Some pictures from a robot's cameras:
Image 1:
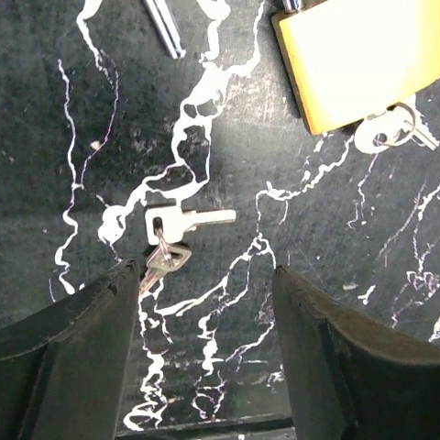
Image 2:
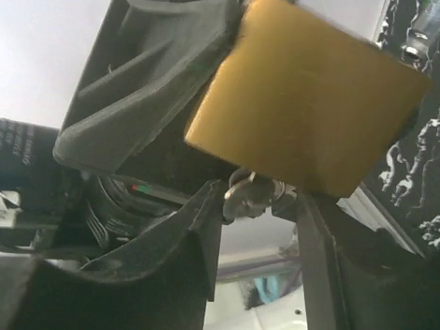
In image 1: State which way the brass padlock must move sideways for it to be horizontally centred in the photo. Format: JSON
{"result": "left"}

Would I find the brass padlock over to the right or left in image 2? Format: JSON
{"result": "right"}

